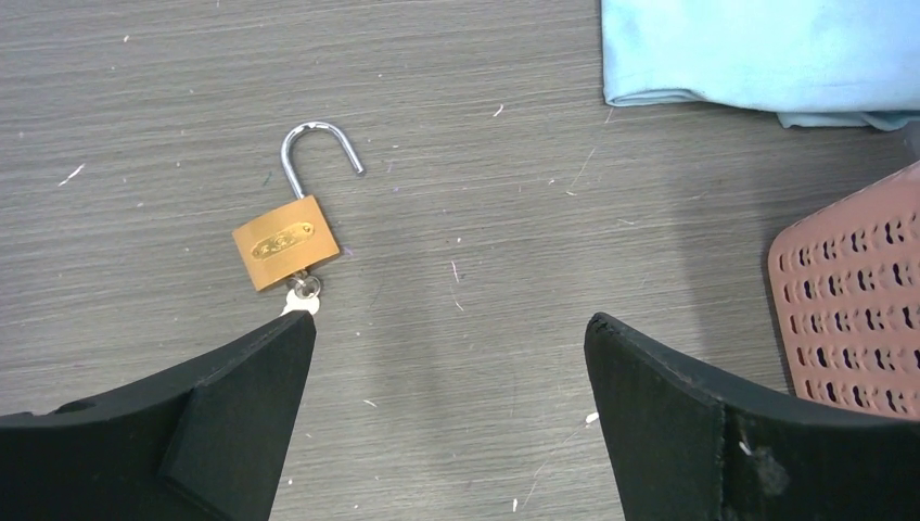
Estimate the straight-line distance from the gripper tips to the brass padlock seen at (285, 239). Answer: 0.229 meters
